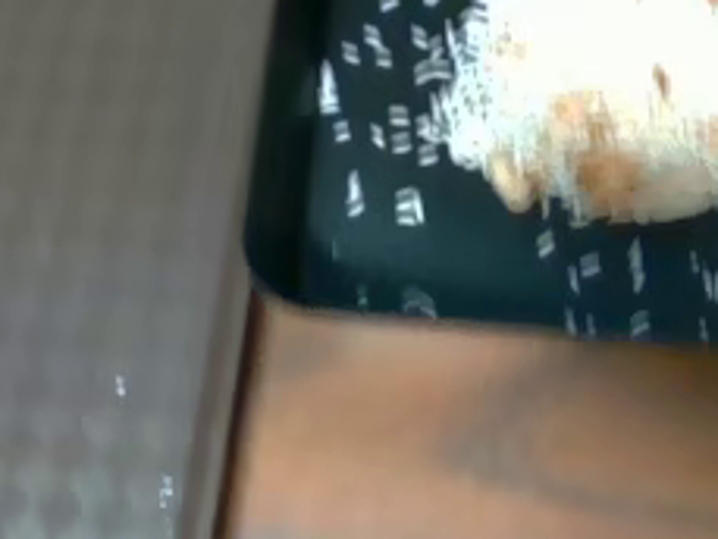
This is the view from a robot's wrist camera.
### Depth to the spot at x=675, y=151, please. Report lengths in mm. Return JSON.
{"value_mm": 323}

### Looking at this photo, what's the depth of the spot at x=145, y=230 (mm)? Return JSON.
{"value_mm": 343}

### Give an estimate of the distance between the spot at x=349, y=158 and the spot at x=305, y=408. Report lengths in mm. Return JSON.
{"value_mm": 83}

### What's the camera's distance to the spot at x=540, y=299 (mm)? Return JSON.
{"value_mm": 320}

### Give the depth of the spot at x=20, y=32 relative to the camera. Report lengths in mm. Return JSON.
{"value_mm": 369}

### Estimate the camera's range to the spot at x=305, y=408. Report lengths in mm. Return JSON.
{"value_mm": 324}

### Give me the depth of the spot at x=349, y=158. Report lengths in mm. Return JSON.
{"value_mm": 340}

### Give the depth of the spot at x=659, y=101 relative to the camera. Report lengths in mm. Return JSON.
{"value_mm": 327}

